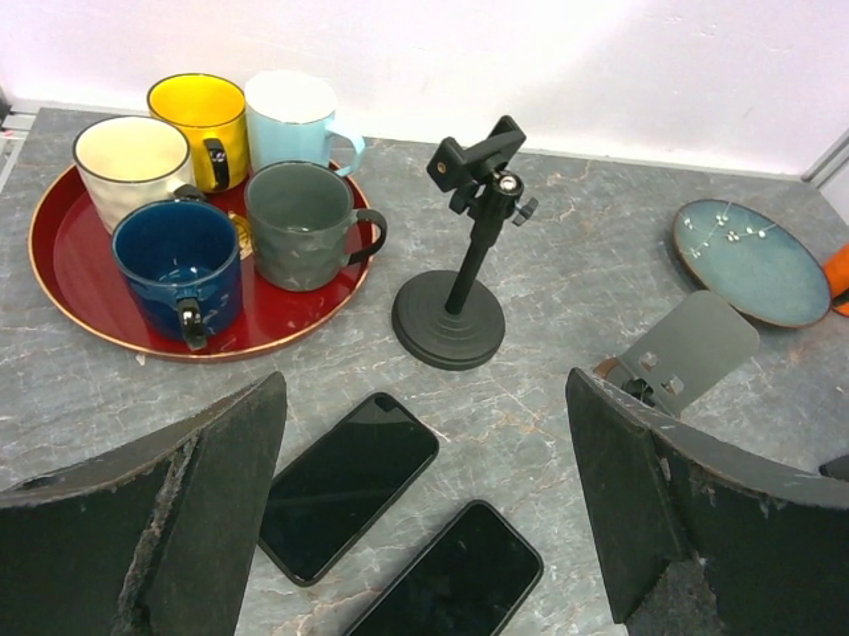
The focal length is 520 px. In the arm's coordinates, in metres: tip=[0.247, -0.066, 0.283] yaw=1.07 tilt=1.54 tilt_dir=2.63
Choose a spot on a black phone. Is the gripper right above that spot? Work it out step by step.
Black phone: pixel (342, 482)
Spot straight below the gripper: (346, 582)
Error right in the picture: about -0.010 m
Error up in the picture: about 0.066 m
Picture right, in the arm's axes = (cos(yaw), sin(yaw)) = (cos(1.07), sin(1.07)) = (0.480, 0.877)
Picture up, in the arm's axes = (-sin(yaw), cos(yaw)) = (-0.877, 0.480)
Move = error right * picture right + error up * picture up = -0.010 * (0.480, 0.877) + 0.066 * (-0.877, 0.480) = (-0.063, 0.023) m
Goal = tip + move = (0.247, -0.066) + (-0.063, 0.023) = (0.184, -0.043) m
Length of the move = sqrt((-0.063)^2 + 0.023^2) = 0.067 m
Lined up (within 0.02 m)? 0.067 >= 0.02, so no
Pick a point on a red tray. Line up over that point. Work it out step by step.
Red tray: pixel (77, 274)
Spot straight below the gripper: (346, 582)
Error right in the picture: about -0.259 m
Error up in the picture: about 0.231 m
Picture right, in the arm's axes = (cos(yaw), sin(yaw)) = (cos(1.07), sin(1.07)) = (0.480, 0.877)
Picture up, in the arm's axes = (-sin(yaw), cos(yaw)) = (-0.877, 0.480)
Move = error right * picture right + error up * picture up = -0.259 * (0.480, 0.877) + 0.231 * (-0.877, 0.480) = (-0.327, -0.116) m
Goal = tip + move = (0.247, -0.066) + (-0.327, -0.116) = (-0.080, -0.182) m
Length of the move = sqrt((-0.327)^2 + (-0.116)^2) = 0.347 m
Lined up to begin with (within 0.02 m)? 0.347 >= 0.02, so no
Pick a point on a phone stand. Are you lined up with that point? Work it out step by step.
Phone stand: pixel (446, 314)
Spot straight below the gripper: (346, 582)
Error right in the picture: about 0.070 m
Error up in the picture: about 0.230 m
Picture right, in the arm's axes = (cos(yaw), sin(yaw)) = (cos(1.07), sin(1.07)) = (0.480, 0.877)
Picture up, in the arm's axes = (-sin(yaw), cos(yaw)) = (-0.877, 0.480)
Move = error right * picture right + error up * picture up = 0.070 * (0.480, 0.877) + 0.230 * (-0.877, 0.480) = (-0.168, 0.172) m
Goal = tip + move = (0.247, -0.066) + (-0.168, 0.172) = (0.079, 0.106) m
Length of the move = sqrt((-0.168)^2 + 0.172^2) = 0.240 m
Lined up (within 0.02 m)? 0.240 >= 0.02, so no
